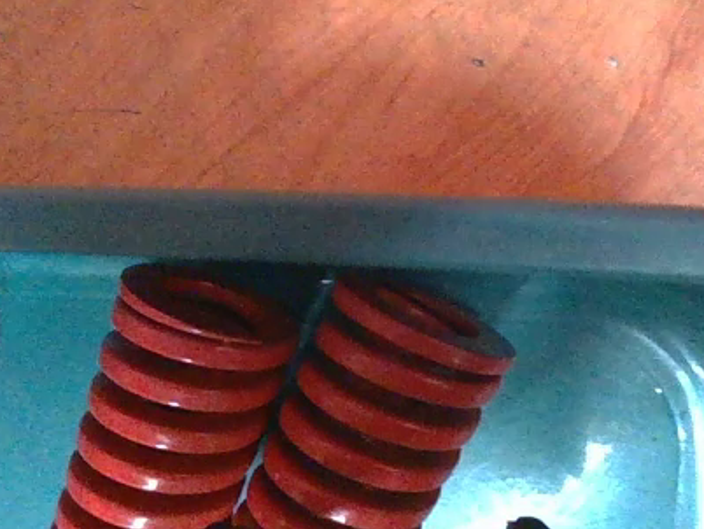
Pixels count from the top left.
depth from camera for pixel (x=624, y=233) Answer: 5.1 cm.
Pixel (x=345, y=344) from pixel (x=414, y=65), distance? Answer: 5.0 cm.
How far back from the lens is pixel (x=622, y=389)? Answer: 11.9 cm.
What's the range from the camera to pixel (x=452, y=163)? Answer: 11.9 cm.
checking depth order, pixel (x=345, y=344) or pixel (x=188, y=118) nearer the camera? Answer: Pixel (x=345, y=344).
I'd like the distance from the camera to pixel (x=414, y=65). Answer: 11.7 cm.
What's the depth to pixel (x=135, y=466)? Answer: 10.2 cm.
